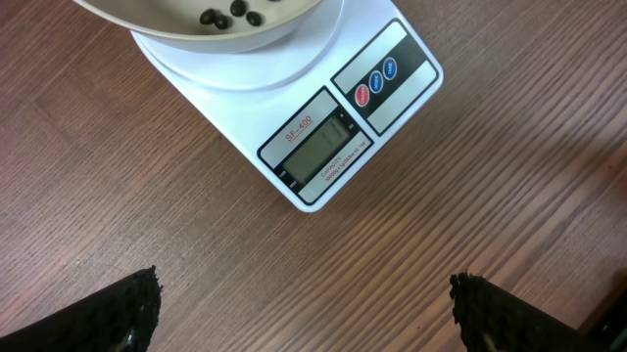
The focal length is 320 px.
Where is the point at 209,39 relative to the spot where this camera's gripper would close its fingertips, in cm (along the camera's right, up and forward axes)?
(-4.3, 9.1, 3.7)

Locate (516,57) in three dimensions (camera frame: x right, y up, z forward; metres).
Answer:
(0.171, 0.101, 0.266)

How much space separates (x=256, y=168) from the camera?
0.240 meters

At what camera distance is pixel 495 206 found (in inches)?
10.56

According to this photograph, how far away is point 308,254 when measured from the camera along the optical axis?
9.77 inches

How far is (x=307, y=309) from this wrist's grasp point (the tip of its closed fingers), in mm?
170

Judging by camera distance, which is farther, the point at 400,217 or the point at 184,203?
the point at 400,217

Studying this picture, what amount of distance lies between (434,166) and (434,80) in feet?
0.223

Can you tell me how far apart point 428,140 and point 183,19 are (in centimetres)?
19.6

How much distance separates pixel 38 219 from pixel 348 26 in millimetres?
256

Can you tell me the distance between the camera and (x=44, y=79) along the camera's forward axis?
0.218m

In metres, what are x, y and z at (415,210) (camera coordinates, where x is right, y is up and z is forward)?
(0.083, -0.027, 0.259)

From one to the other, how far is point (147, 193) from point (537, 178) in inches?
12.50

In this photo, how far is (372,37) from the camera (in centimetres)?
22.5

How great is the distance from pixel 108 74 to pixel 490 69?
0.296 meters

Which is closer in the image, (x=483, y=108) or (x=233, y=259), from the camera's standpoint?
(x=233, y=259)

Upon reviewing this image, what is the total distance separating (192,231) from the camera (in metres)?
0.235

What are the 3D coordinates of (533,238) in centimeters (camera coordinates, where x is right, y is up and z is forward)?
(19.1, -5.3, 27.4)

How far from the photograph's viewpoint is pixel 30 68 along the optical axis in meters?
0.217

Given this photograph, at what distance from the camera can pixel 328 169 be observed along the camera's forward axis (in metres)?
0.229

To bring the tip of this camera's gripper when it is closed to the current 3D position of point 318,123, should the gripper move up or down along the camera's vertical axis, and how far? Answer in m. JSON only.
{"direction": "up", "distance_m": 0.071}

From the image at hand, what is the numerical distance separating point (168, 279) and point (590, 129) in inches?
14.70

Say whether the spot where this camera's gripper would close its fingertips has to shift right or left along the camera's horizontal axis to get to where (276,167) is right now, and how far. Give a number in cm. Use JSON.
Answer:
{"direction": "left", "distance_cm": 2.5}

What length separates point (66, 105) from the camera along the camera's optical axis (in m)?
0.220

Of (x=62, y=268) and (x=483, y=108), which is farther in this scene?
(x=483, y=108)
